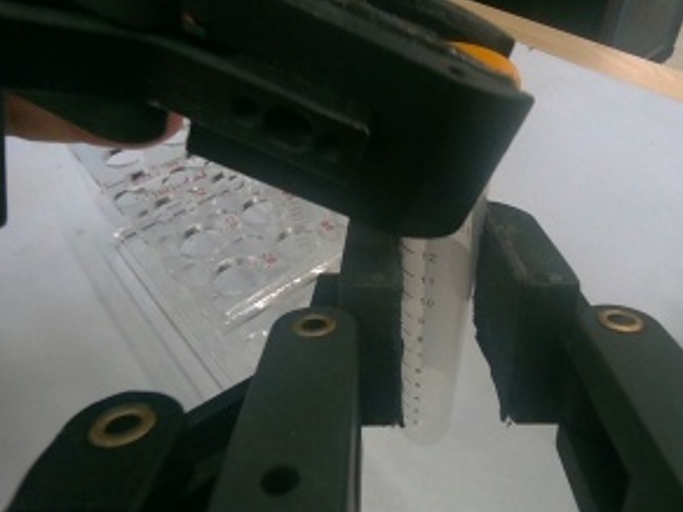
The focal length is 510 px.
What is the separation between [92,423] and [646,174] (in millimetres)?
334

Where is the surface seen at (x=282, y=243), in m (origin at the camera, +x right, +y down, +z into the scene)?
(-0.020, -0.005, 0.181)

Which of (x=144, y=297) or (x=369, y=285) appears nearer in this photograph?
(x=369, y=285)

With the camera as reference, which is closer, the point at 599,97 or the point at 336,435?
the point at 336,435

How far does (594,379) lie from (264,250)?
13.1cm

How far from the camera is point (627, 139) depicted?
13.01 inches

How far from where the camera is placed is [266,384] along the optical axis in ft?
0.20

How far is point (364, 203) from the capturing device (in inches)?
2.70

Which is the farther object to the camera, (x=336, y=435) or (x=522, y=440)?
(x=522, y=440)

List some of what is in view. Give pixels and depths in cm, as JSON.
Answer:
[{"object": "well plate", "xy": [195, 245], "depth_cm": 18.8}]

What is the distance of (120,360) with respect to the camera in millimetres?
238

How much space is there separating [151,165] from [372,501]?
0.528ft

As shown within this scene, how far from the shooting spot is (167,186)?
21.3 centimetres

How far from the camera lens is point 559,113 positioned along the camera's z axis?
0.36 meters

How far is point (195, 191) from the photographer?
21.0cm

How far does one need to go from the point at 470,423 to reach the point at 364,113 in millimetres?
169

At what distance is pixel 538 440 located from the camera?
7.50 inches

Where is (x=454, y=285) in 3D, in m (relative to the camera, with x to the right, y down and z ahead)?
(0.021, 0.005, 0.092)
